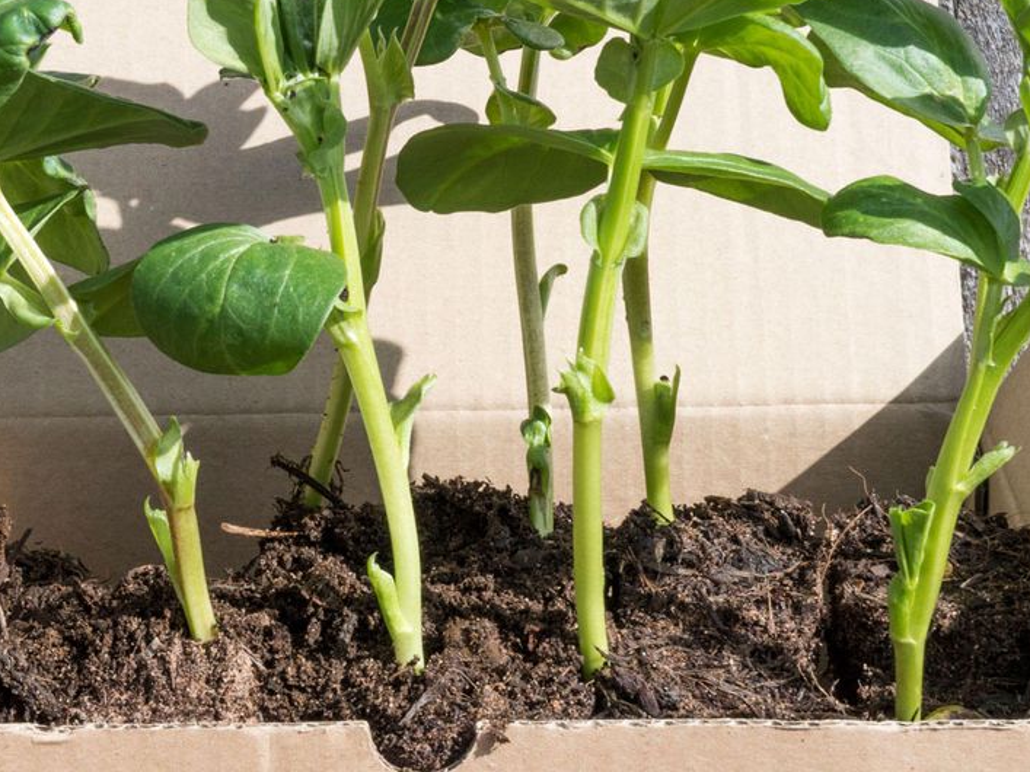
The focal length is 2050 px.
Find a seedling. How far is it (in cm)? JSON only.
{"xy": [665, 19], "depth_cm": 41.4}
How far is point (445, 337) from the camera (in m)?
0.57
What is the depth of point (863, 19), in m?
0.44
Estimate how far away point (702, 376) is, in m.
0.57
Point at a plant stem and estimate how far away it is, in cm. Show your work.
Location: (598, 364)
Edge pixels: (586, 672), (635, 73)
Span in the image = sqrt((635 - 586)^2 + (672 - 73)^2) = 601 px
Physical span: about 12.9 cm
Distance = focal length * physical span / span in the image = 2050 * 12.9 / 601 = 44.0 cm
